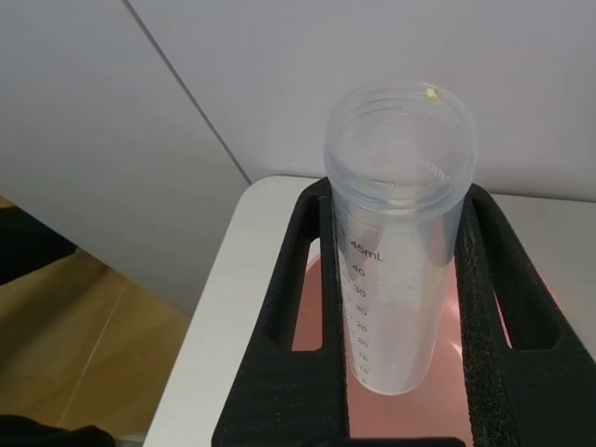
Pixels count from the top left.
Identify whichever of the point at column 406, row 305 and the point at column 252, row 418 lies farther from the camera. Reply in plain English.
The point at column 406, row 305.
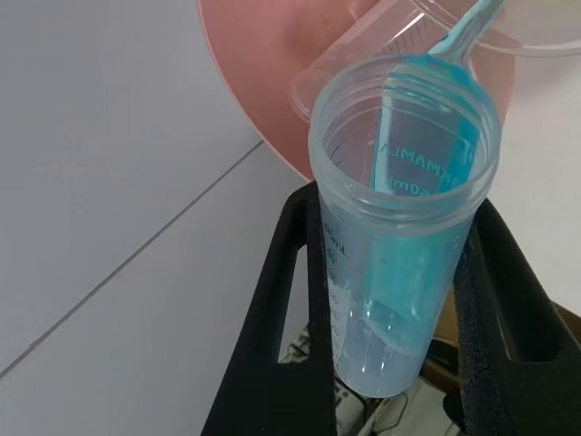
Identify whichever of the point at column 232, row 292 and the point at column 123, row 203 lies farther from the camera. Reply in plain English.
The point at column 232, row 292.
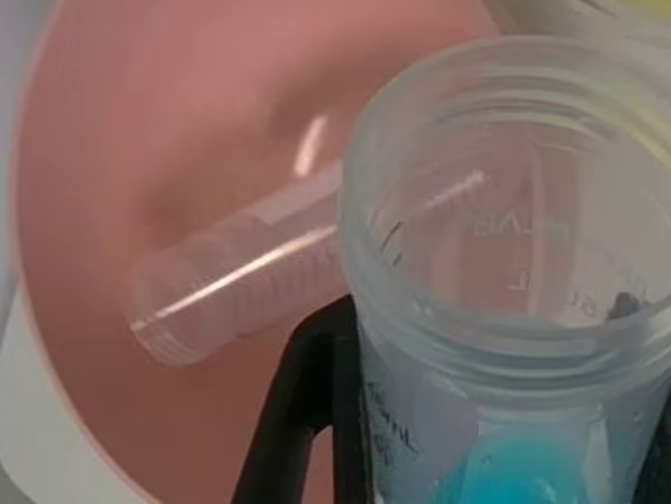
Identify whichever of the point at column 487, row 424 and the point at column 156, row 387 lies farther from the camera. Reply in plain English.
The point at column 156, row 387.
